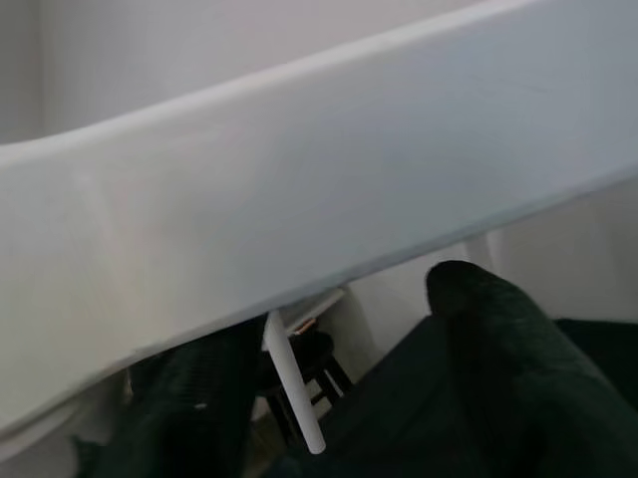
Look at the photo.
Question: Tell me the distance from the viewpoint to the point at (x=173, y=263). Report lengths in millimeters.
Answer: Around 64 mm.

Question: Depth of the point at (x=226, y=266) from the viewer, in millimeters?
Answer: Around 65 mm.

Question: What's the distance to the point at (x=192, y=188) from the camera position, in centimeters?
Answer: Around 6.4 cm.

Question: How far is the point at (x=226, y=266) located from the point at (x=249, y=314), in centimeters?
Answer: Around 0.9 cm.

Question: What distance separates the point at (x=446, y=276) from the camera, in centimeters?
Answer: Around 7.9 cm.

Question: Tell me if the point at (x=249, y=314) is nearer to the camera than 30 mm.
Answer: Nope.

